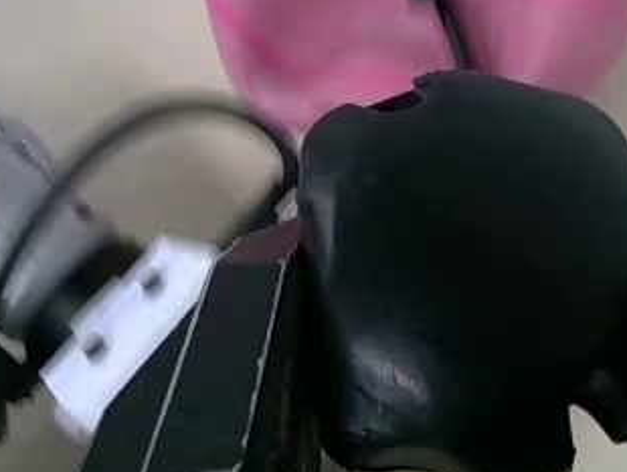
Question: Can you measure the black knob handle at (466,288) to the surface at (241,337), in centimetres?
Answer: 2.1 centimetres

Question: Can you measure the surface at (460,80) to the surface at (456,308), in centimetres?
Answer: 3.0 centimetres

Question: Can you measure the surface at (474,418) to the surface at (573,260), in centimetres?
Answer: 1.8 centimetres

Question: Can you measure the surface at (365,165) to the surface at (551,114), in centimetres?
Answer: 2.3 centimetres

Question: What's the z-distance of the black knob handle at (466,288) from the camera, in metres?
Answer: 0.073 metres

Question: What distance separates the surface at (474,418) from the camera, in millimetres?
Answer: 70 millimetres

